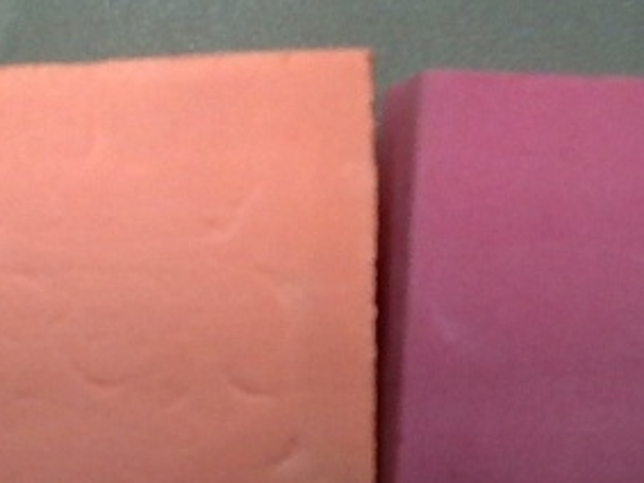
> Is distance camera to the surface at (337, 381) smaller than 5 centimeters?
no
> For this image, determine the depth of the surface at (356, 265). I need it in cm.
Roughly 8.7 centimeters.
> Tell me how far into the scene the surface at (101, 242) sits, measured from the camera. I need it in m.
I'd estimate 0.086 meters.
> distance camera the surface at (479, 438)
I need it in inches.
About 3.5 inches.
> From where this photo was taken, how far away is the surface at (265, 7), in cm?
It's about 14.1 centimeters away.
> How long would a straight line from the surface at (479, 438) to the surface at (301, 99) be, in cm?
About 3.7 centimeters, straight-line.
